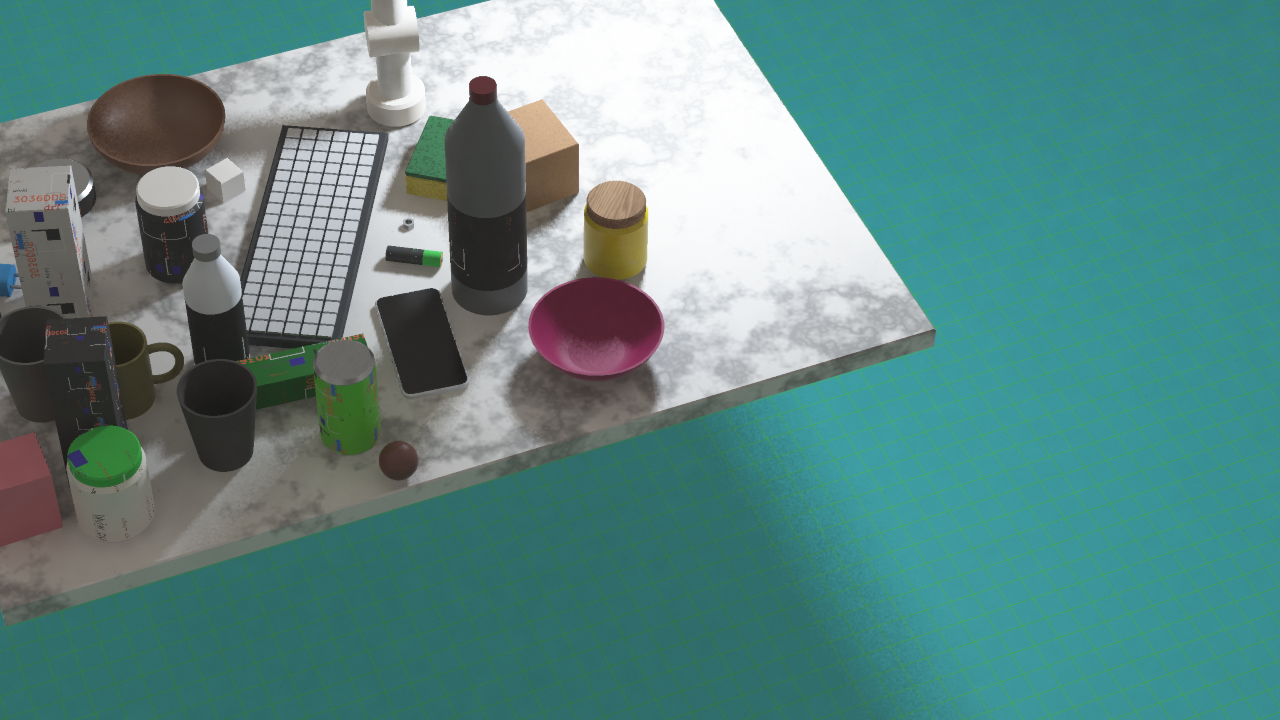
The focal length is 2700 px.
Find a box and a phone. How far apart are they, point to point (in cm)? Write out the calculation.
Box: at (81, 377), depth ~ 278.9 cm
Phone: at (421, 343), depth ~ 305.6 cm
Gap across the image ~ 33.1 cm
Depth gap = 305.6 - 278.9 = 26.7 cm
Distance = sqrt(gap across the image**2 + depth gap**2) = sqrt(33.1**2 + 26.7**2) = 42.5 cm
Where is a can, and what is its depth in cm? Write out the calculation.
Location: (347, 397)
Opposite edges: (317, 400), (377, 395)
Span in the image = sqrt((377 - 317)**2 + (400 - 395)**2) = 60 px
Real span ~ 6.4 cm
Depth = focal length * real span / span in the image = 2700 * 6.4 / 60 = 288.0 cm
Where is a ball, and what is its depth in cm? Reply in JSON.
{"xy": [398, 460], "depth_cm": 289.7}
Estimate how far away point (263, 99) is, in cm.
334.5
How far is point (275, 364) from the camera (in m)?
2.990
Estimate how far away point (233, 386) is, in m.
2.925
